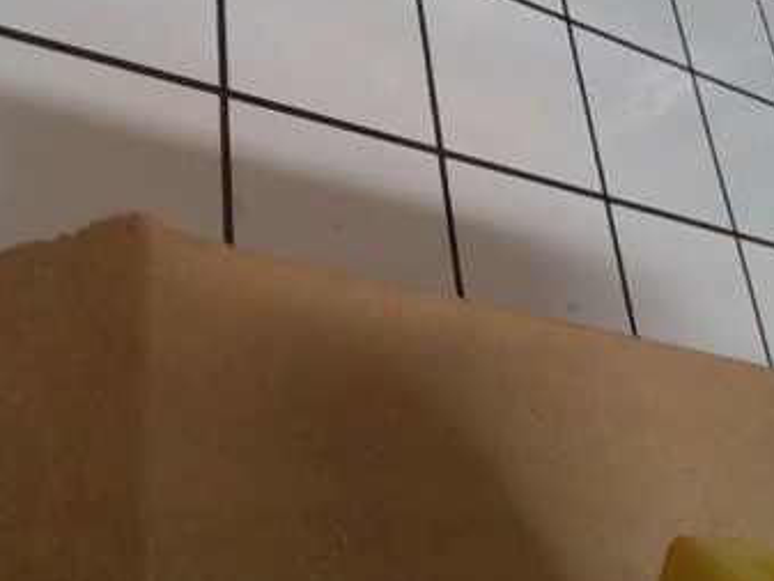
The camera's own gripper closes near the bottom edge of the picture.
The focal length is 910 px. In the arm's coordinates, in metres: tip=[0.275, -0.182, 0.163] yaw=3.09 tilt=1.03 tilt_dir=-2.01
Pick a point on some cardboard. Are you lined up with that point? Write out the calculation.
Cardboard: at (214, 485)
Going straight down, the gripper lands at: (282, 579)
Offset right in the picture ≈ -0.011 m
Offset up in the picture ≈ 0.007 m
Picture right, in the arm's axes = (cos(yaw), sin(yaw)) = (cos(3.09), sin(3.09)) = (-0.999, 0.052)
Picture up, in the arm's axes = (-sin(yaw), cos(yaw)) = (-0.052, -0.999)
Move = offset right · picture right + offset up · picture up = -0.011 · (-0.999, 0.052) + 0.007 · (-0.052, -0.999) = (0.011, -0.008) m
Goal = tip + move = (0.275, -0.182) + (0.011, -0.008) = (0.286, -0.190) m
Distance to move = √(0.011² + (-0.008)²) = 0.014 m
Lined up (within 0.02 m)? 0.014 < 0.02, so yes
